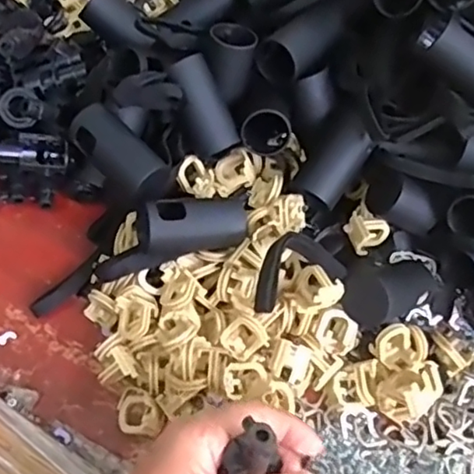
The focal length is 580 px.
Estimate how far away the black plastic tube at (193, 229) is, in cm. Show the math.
Edge pixels: (139, 229), (247, 224)
True size ≈ 6.4 cm
Apparent size = √((247 - 139)² + (229 - 224)²) = 108 px
Depth = focal length × true size / apparent size = 580 × 6.4 / 108 = 34.4 cm
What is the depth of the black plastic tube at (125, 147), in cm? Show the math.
Edge pixels: (77, 114), (163, 194)
True size ≈ 7.1 cm
Apparent size = √((163 - 77)² + (194 - 114)²) = 117 px
Depth = focal length × true size / apparent size = 580 × 7.1 / 117 = 35.2 cm
